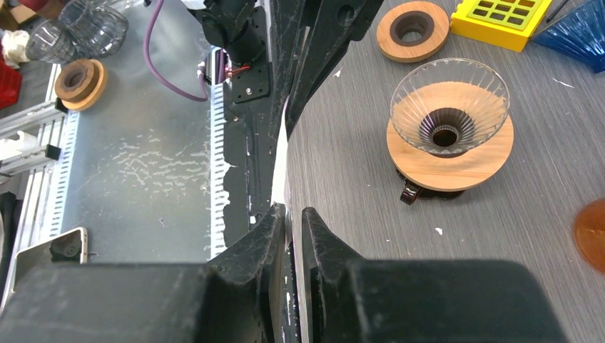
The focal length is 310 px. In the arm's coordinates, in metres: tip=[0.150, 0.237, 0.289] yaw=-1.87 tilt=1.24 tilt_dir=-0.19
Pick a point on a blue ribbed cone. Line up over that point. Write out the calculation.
Blue ribbed cone: at (574, 36)
Where the gripper would land: (358, 260)
Error right in the image ≈ 0.267 m
Error up in the image ≈ 0.235 m
Image right, in the arm's axes = (cos(yaw), sin(yaw)) = (cos(-1.87), sin(-1.87)) = (-0.295, -0.956)
Image up, in the arm's axes = (-sin(yaw), cos(yaw)) = (0.956, -0.295)
Move = error right × image right + error up × image up = 0.267 × (-0.295, -0.956) + 0.235 × (0.956, -0.295) = (0.146, -0.325) m
Target = tip + move = (0.150, 0.237) + (0.146, -0.325) = (0.296, -0.088) m
Length of the move = √(0.146² + (-0.325)²) = 0.356 m
Lined up before moving (within 0.02 m)? 0.356 ≥ 0.02, so no
